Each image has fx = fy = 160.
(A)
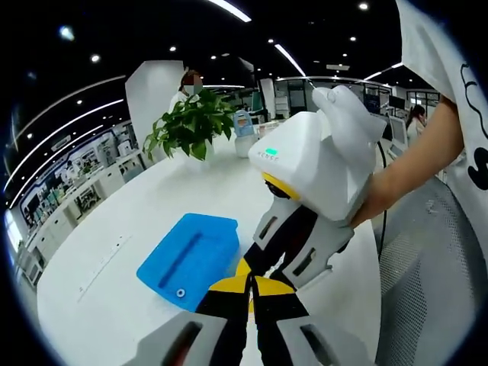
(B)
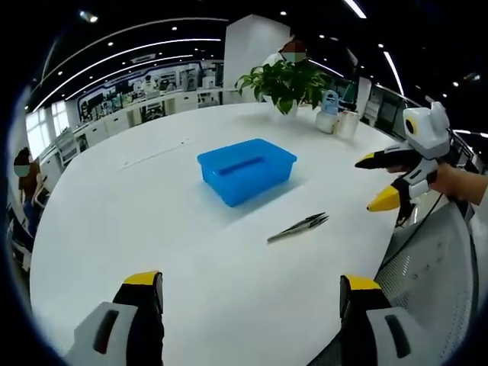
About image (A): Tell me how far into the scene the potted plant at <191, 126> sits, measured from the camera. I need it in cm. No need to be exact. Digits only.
46
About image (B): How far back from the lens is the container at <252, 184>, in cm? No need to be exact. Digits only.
27
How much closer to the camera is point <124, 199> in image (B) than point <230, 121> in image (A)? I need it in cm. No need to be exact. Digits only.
32
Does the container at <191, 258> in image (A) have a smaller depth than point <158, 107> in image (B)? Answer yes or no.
yes
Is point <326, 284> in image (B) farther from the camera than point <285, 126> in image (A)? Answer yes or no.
yes
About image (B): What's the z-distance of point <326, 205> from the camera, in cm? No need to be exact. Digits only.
29
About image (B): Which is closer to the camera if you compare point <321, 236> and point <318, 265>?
point <318, 265>
